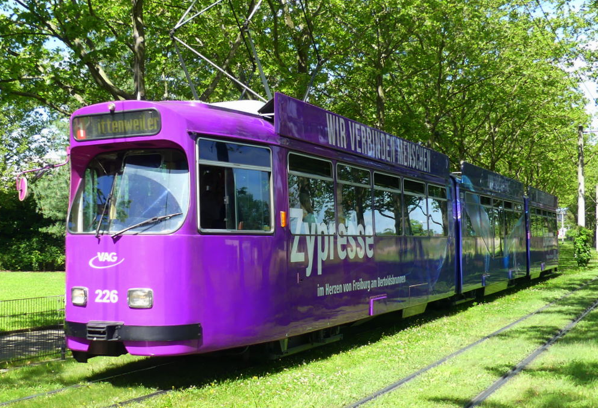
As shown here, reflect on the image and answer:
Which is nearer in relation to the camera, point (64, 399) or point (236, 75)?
point (64, 399)

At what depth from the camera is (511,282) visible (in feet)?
70.4

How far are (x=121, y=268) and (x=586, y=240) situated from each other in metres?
31.3

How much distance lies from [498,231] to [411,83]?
994cm

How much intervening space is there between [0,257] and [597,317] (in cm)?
3627

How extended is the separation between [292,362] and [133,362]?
2264 millimetres

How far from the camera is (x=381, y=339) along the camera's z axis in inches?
448

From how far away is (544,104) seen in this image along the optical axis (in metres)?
32.1

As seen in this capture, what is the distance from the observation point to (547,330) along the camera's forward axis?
11.9m

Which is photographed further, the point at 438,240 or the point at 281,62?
the point at 281,62

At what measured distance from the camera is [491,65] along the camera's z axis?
26453 mm

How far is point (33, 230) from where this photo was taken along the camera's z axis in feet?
142

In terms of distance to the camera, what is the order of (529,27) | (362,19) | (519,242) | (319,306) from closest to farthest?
(319,306) → (362,19) → (519,242) → (529,27)

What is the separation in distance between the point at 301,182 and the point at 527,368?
3662 millimetres

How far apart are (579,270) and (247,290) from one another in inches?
1101

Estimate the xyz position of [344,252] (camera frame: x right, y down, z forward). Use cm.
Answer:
(67, 72, 991)

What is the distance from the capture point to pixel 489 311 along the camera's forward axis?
15376 mm

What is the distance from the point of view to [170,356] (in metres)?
9.75

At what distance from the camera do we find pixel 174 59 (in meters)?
21.7

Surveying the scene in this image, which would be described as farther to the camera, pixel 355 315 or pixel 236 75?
pixel 236 75

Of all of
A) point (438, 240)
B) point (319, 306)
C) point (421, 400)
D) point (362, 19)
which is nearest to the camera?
point (421, 400)

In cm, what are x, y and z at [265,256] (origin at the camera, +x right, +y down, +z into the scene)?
(-41, 63, 808)

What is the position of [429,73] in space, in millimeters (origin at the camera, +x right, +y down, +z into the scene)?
(5166, -5177, 26501)
